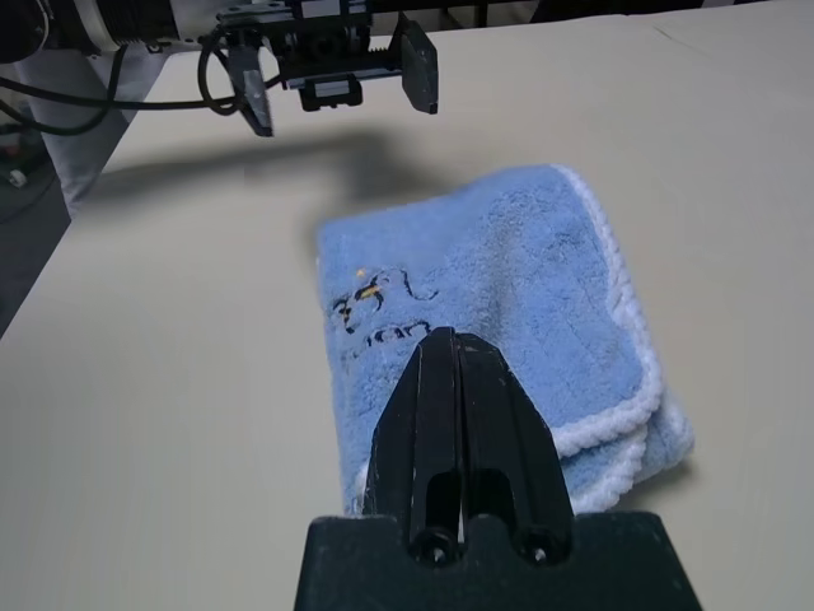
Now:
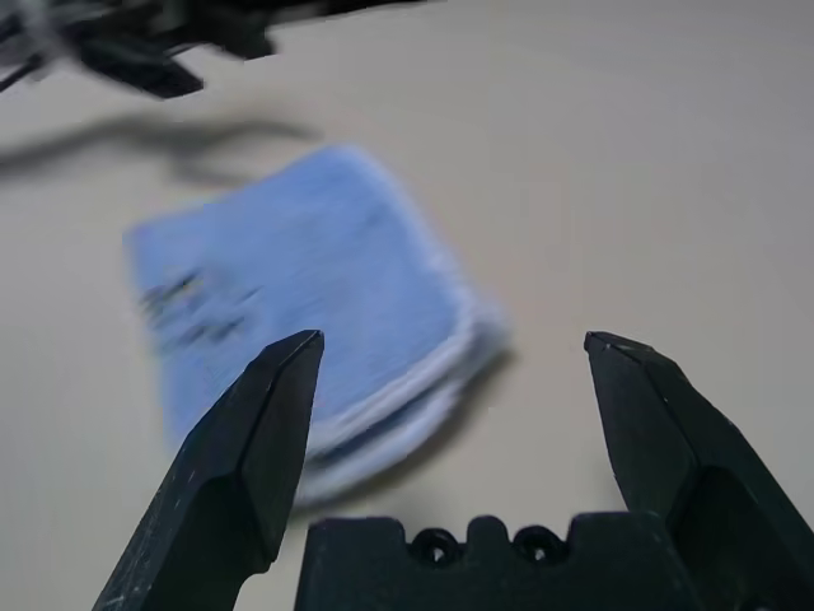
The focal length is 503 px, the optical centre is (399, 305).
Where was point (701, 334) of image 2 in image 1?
out of view
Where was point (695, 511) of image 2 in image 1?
on the gripper
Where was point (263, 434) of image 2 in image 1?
on the gripper
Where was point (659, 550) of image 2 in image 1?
on the gripper
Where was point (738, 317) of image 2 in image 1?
out of view
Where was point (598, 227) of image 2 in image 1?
out of view
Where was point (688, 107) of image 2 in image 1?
out of view
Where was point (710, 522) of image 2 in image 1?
on the gripper
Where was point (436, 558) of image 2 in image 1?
on the gripper
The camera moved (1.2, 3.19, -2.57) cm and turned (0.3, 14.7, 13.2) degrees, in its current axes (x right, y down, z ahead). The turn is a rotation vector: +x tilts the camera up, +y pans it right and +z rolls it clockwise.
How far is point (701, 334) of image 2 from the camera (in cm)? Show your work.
In image 1: out of view, so can't triangulate
Estimated depth ≈ 20.4 cm
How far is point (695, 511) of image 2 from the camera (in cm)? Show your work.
In image 1: it moves with the camera, so can't triangulate
Estimated depth ≈ 7.9 cm
